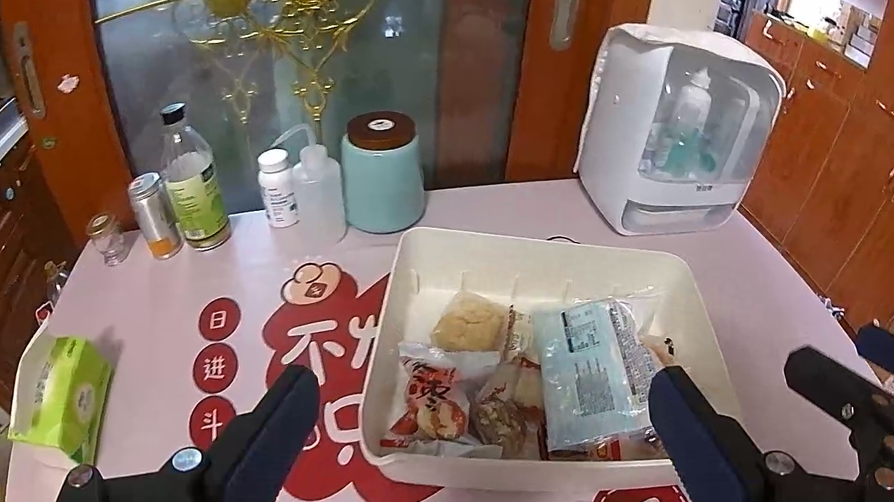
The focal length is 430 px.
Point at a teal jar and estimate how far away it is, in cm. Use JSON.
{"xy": [382, 174], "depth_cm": 50.4}
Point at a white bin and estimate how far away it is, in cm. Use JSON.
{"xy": [437, 262], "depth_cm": 47.0}
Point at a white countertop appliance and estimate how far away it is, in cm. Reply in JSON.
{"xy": [683, 110], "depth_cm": 51.1}
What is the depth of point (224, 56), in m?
0.456
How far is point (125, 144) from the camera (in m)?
0.452
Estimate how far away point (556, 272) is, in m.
0.473
